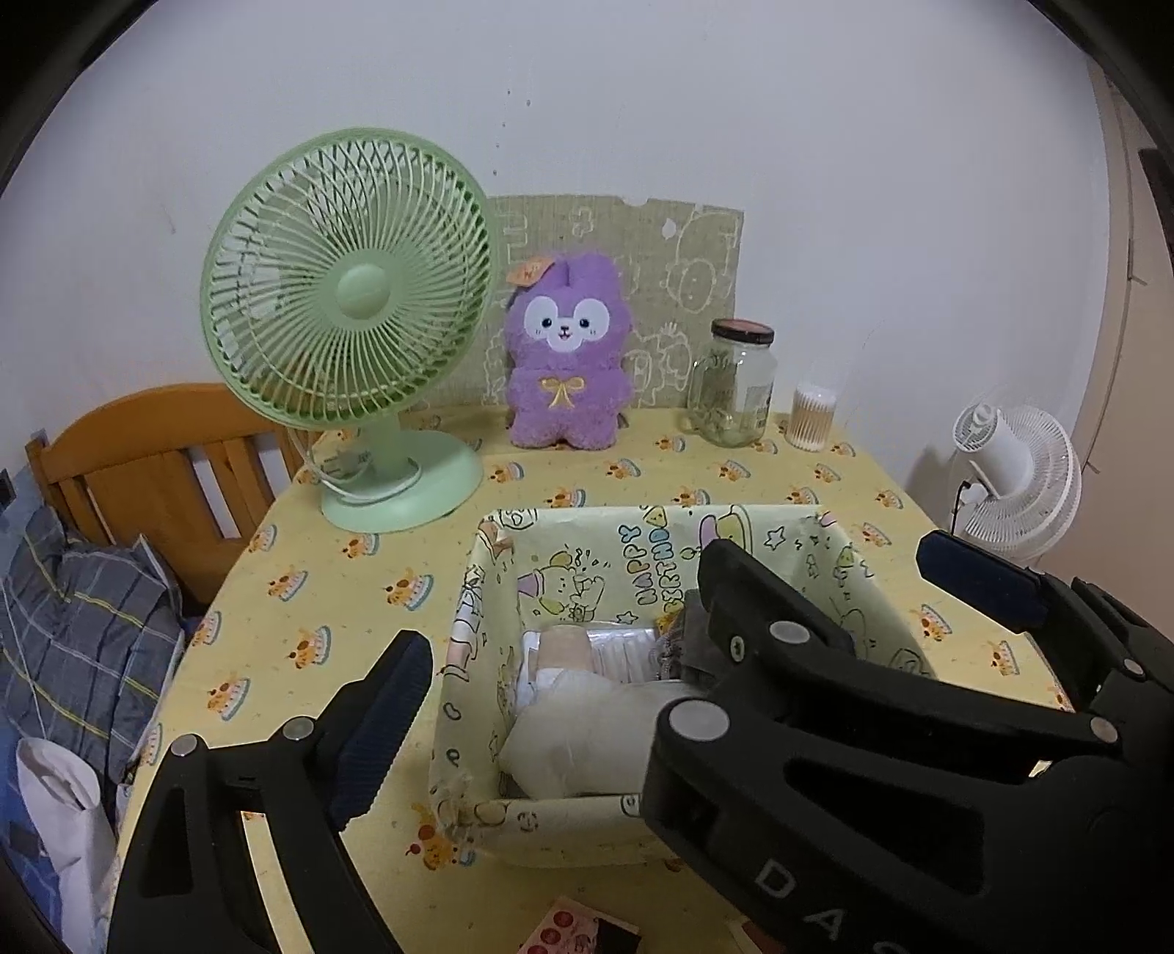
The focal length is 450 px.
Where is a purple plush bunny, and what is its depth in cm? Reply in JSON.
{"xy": [569, 326], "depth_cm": 44.5}
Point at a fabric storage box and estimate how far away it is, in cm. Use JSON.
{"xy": [577, 564], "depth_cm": 24.2}
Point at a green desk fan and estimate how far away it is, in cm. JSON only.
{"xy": [352, 266], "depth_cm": 21.5}
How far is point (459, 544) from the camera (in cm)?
36.5
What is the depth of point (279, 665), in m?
0.246
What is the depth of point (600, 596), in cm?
25.5
